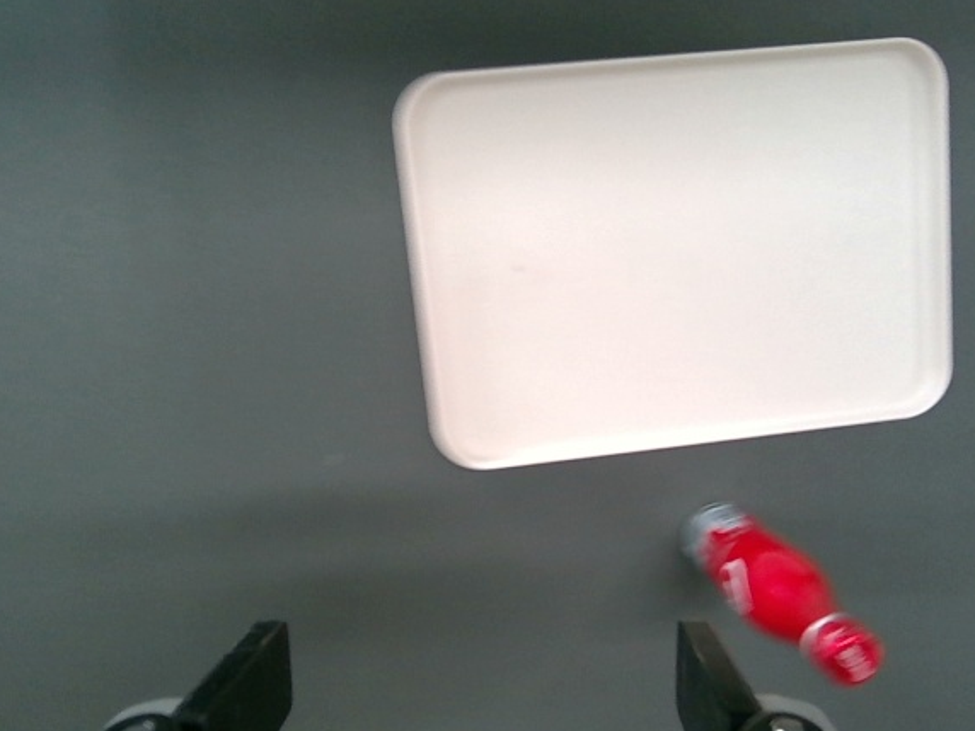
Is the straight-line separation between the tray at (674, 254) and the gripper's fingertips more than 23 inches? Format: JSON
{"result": false}
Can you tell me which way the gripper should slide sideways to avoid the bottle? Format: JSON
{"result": "left"}
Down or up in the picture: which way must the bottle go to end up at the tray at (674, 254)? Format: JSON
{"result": "up"}
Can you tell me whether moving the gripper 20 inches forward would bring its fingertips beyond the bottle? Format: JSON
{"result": true}
